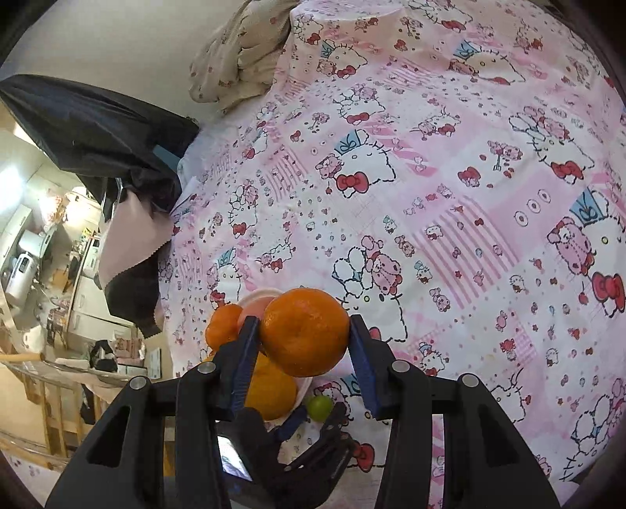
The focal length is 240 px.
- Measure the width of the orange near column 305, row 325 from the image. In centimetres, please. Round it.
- 4cm
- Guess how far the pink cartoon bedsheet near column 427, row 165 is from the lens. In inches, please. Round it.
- 10in
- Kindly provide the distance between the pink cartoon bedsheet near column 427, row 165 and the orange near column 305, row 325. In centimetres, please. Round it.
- 27cm
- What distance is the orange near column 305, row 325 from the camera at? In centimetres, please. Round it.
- 11cm
